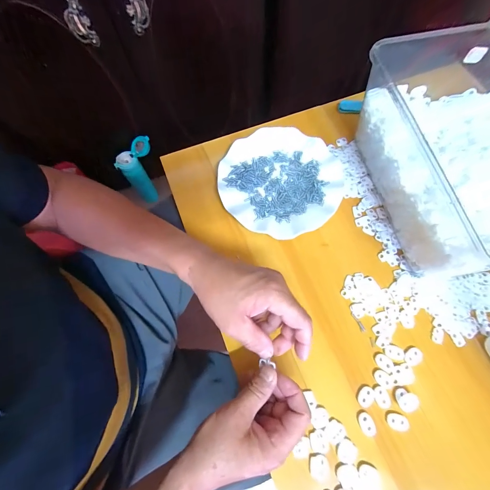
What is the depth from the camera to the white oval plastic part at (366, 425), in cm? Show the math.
Edges: (360, 411), (373, 436)
Physical size across the line of sight ≈ 3.2 cm
Size in the image = √((373 − 360)² + (436 − 411)²) = 28 px
Focal length ≈ 270 px
Depth = focal length × physical size ÷ size in the image = 270 × 3.2 ÷ 28 = 30.9 cm
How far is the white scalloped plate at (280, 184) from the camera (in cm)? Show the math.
Edges: (217, 183), (344, 183)
Physical size across the line of sight ≈ 19.5 cm
Size in the image = 344 − 217 = 127 px
Depth = focal length × physical size ÷ size in the image = 270 × 19.5 ÷ 127 = 41.5 cm
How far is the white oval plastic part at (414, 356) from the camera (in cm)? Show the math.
Edges: (413, 346), (413, 366)
Physical size across the line of sight ≈ 2.4 cm
Size in the image = 366 − 346 = 20 px
Depth = focal length × physical size ÷ size in the image = 270 × 2.4 ÷ 20 = 32.4 cm
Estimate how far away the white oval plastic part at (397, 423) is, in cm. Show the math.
Edges: (386, 421), (408, 421)
Physical size across the line of sight ≈ 2.6 cm
Size in the image = 408 − 386 = 22 px
Depth = focal length × physical size ÷ size in the image = 270 × 2.6 ÷ 22 = 31.9 cm
